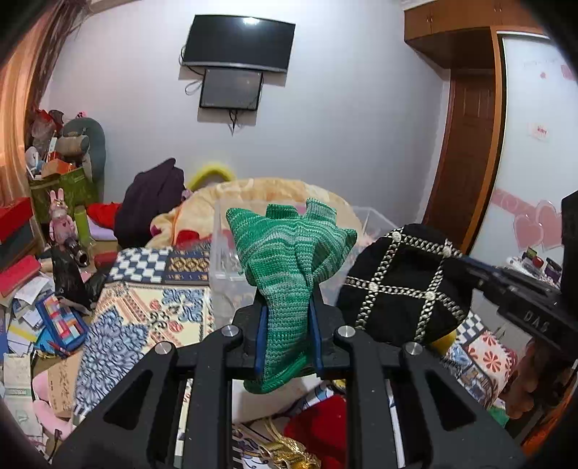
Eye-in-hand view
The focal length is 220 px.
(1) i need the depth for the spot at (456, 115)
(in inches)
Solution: I'd say 61.6 in.
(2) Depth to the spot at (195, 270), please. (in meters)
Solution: Approximately 0.274 m.
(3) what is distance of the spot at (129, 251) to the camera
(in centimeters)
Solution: About 27.5 cm from the camera.
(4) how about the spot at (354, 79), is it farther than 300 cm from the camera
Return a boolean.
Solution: False
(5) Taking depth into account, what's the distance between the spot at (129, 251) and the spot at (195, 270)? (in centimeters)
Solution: roughly 12.1 cm
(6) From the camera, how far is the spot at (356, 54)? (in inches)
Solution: That's 51.6 in.
